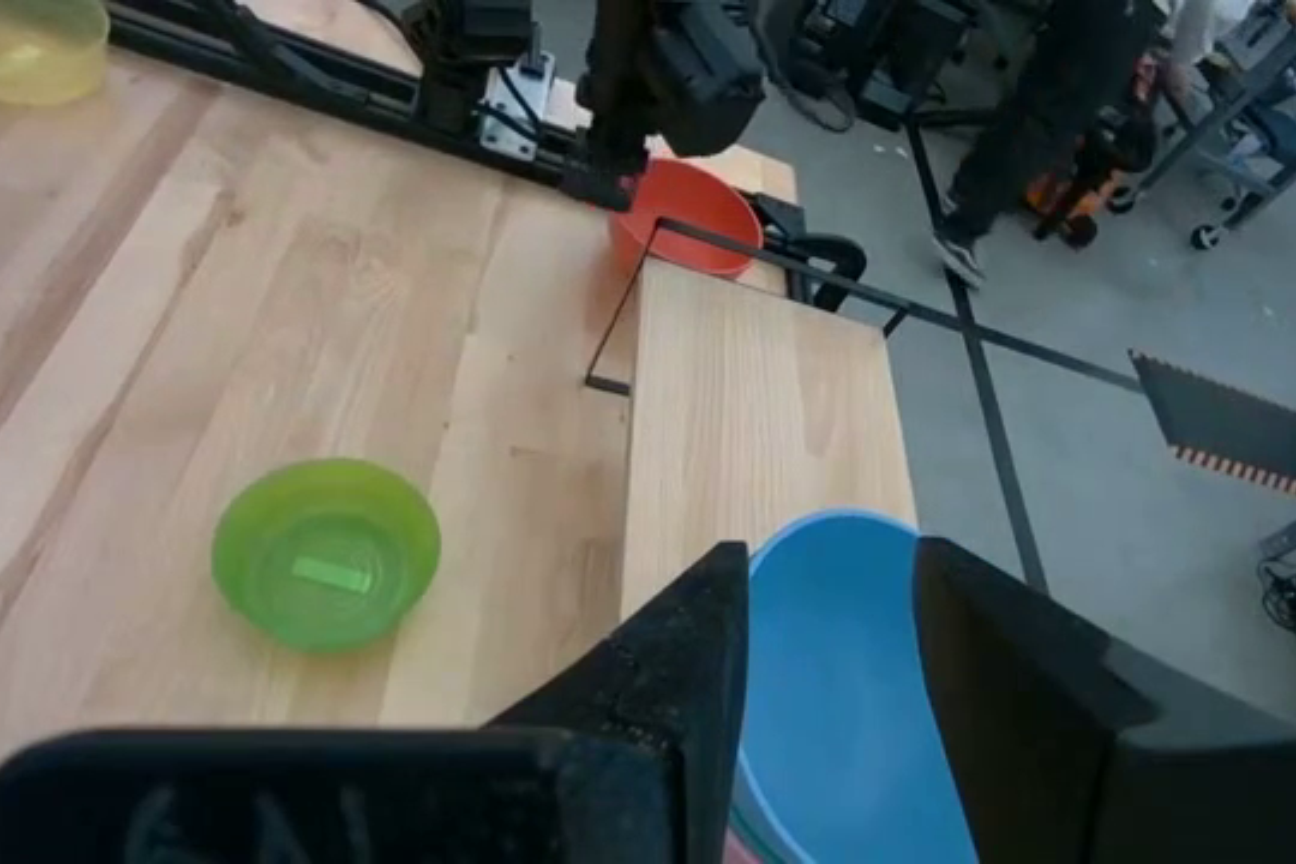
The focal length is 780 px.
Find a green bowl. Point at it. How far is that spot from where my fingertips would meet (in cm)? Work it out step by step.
Where the fingertips would meet: at (822, 574), depth ~ 10.9 cm
Green bowl: at (325, 555), depth ~ 48.2 cm
Forward = object depth - fingertip depth = 48.2 - 10.9 = 37.3 cm
Right of the fingertips ~ -27.2 cm
Down from the fingertips ~ 5.2 cm
Straight-line distance = sqrt(forward**2 + right**2 + down**2) = sqrt(37.3**2 + (-27.2)**2 + 5.2**2) = 46.5 cm
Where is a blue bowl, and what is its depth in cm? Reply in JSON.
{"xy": [848, 793], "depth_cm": 33.5}
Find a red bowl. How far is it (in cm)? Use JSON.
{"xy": [682, 193], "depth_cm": 75.3}
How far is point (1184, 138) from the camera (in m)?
3.441
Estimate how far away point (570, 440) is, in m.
0.610
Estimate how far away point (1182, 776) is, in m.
0.050
